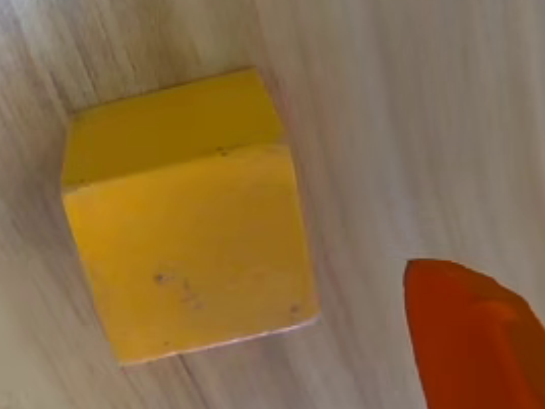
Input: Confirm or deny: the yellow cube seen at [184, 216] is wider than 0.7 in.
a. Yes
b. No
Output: a
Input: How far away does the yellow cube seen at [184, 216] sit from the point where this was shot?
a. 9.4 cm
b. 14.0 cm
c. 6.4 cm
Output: b
